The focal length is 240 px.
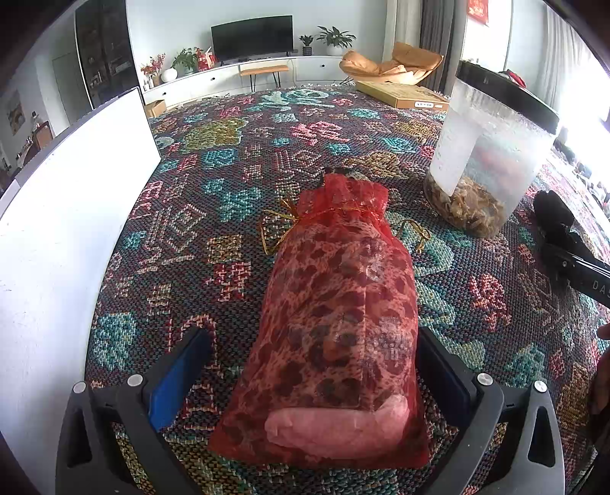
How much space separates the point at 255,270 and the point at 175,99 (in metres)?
2.860

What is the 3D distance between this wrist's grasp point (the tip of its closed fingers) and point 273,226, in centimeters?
6.6

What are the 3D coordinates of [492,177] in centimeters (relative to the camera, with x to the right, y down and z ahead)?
(12.3, -5.6, 11.5)

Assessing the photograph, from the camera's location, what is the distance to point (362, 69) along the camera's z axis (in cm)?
135.4

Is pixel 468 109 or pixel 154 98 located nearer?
pixel 468 109

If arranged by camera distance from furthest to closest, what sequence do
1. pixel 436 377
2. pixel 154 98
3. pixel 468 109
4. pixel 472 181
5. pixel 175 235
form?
pixel 154 98, pixel 175 235, pixel 472 181, pixel 468 109, pixel 436 377

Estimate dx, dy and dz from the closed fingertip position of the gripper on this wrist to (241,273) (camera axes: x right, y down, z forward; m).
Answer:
(-0.039, -0.028, 0.002)

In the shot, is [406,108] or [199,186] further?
[406,108]

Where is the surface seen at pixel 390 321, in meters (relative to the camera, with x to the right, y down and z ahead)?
(0.027, 0.020, 0.073)

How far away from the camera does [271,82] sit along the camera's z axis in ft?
6.355

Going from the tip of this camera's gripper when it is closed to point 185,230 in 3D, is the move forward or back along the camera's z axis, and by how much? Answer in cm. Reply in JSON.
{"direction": "forward", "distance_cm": 2.3}

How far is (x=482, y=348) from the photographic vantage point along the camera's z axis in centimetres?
10.2

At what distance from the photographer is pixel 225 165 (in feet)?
0.661

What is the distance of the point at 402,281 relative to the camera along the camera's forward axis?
0.279ft

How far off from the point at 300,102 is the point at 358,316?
1.199 feet

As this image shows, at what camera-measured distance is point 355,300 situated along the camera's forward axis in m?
0.074

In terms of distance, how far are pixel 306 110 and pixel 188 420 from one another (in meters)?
0.360

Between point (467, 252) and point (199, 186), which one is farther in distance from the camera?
point (199, 186)

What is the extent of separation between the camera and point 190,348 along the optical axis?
0.087 meters

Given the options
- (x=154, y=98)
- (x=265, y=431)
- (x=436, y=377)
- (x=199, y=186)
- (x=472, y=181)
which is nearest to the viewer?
(x=265, y=431)

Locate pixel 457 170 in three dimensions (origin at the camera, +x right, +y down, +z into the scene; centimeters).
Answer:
(10.2, -6.2, 13.0)

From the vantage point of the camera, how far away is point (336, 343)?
6.6cm

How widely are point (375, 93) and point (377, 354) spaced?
17.43 inches

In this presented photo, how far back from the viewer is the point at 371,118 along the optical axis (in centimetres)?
27.5

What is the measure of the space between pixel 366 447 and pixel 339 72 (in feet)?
9.339

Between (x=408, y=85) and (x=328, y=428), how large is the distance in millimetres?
590

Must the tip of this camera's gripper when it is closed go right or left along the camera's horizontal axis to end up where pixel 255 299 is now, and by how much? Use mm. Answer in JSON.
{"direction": "left", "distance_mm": 29}
